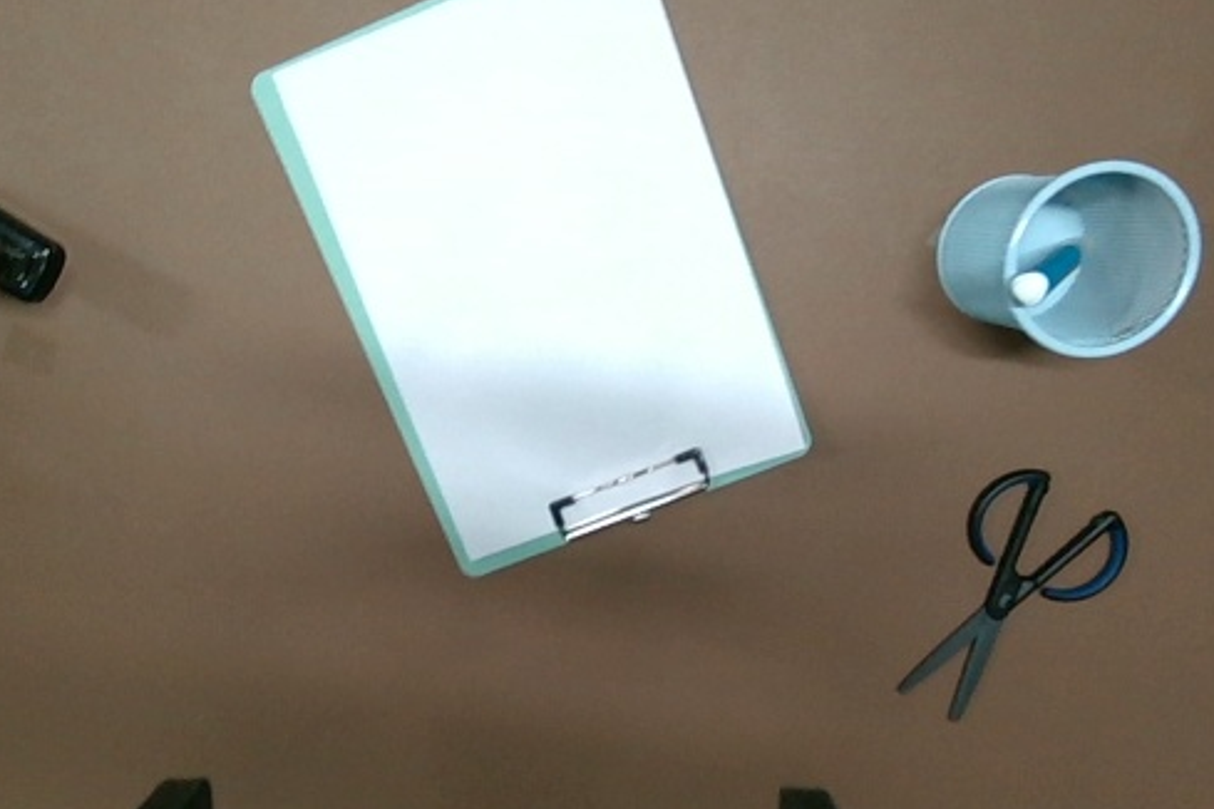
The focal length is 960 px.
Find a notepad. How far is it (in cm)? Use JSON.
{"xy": [497, 157], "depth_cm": 52.9}
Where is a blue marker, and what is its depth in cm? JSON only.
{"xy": [1034, 284], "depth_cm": 42.7}
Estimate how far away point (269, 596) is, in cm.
59.2
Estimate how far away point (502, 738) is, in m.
0.609
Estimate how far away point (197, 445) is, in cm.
57.1
